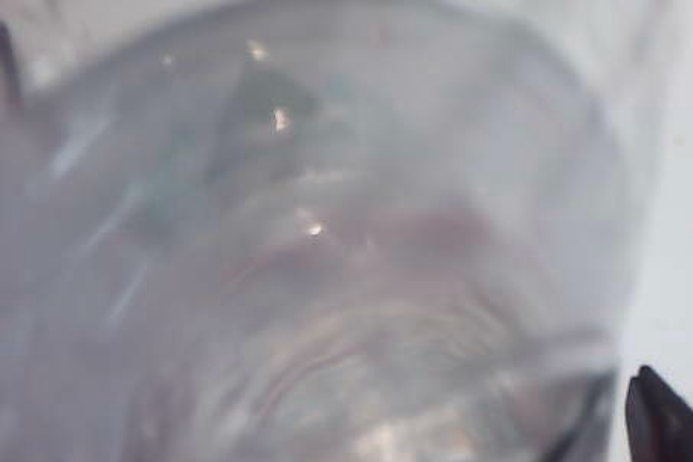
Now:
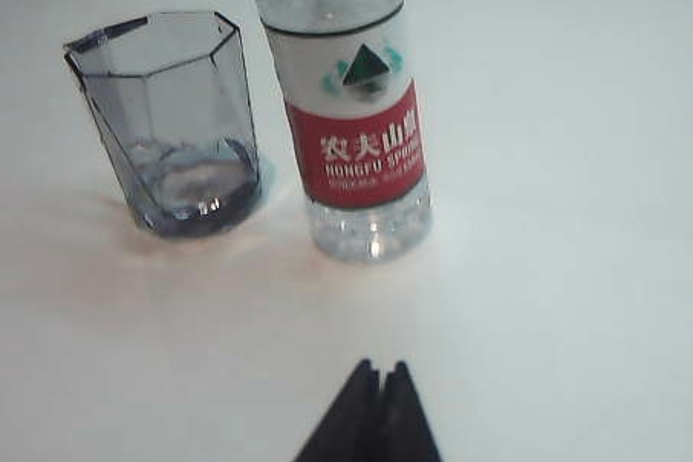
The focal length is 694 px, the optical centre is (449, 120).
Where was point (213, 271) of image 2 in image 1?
out of view
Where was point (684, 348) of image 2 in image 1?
out of view
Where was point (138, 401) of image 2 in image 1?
out of view
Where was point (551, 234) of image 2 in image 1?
out of view
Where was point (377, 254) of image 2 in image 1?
out of view
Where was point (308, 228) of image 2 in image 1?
out of view
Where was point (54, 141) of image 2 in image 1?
out of view
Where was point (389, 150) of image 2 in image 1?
out of view
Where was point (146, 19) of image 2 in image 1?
out of view
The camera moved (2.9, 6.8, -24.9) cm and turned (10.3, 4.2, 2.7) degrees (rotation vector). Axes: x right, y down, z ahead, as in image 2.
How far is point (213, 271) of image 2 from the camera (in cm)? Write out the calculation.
In image 1: out of view, so can't triangulate
Depth by eye ≈ 34.5 cm
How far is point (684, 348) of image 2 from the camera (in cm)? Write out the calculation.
In image 1: out of view, so can't triangulate
Depth by eye ≈ 28.4 cm
